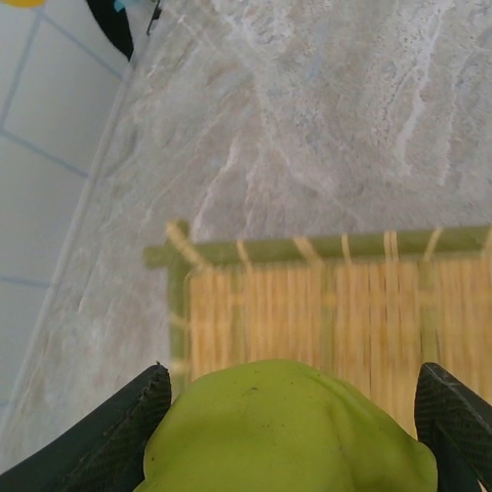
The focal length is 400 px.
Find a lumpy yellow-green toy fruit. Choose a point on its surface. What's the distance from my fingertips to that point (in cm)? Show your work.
Where the fingertips would meet: pixel (293, 386), depth ≈ 9.6 cm
Lumpy yellow-green toy fruit: pixel (267, 425), depth ≈ 6.9 cm
Ahead = object depth - fingertip depth = 6.9 - 9.6 = -2.7 cm
Right of the fingertips ≈ -0.5 cm
Down from the fingertips ≈ -0.2 cm
Straight-line distance = √(ahead² + right² + down²) = √((-2.7)² + (-0.5)² + (-0.2)²) = 2.8 cm
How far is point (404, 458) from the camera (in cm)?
7.9
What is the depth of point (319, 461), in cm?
6.6
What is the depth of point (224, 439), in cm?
6.9
